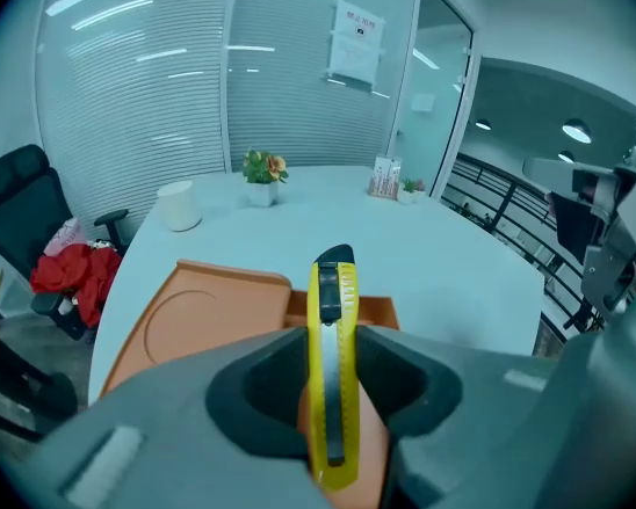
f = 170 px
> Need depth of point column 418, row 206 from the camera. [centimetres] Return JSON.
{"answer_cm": 53.3}
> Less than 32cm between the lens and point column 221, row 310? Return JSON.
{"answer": true}
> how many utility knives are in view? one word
One
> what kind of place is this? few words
an office with glass partitions
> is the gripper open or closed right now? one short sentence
The gripper is closed on a utility knife.
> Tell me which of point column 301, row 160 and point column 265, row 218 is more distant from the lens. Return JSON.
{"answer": "point column 301, row 160"}
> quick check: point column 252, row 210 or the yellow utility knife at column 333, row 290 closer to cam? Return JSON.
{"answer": "yellow utility knife at column 333, row 290"}
